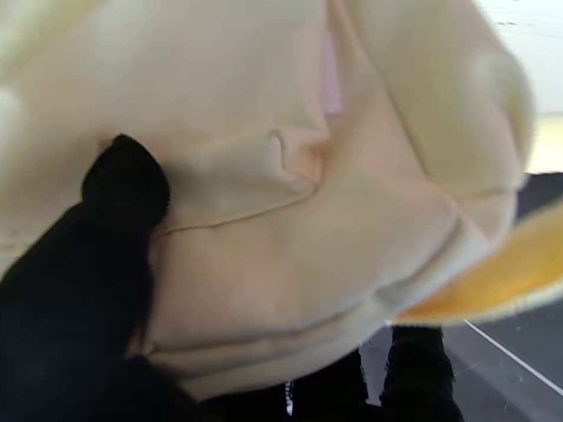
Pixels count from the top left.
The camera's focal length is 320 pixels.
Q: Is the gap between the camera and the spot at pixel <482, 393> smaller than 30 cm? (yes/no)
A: No
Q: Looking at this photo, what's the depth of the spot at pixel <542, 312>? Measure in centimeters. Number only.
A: 35.8
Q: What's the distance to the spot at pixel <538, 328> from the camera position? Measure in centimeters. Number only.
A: 35.4
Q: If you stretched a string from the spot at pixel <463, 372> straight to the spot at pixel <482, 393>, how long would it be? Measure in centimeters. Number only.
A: 2.6
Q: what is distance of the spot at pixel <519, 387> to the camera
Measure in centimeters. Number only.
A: 34.1
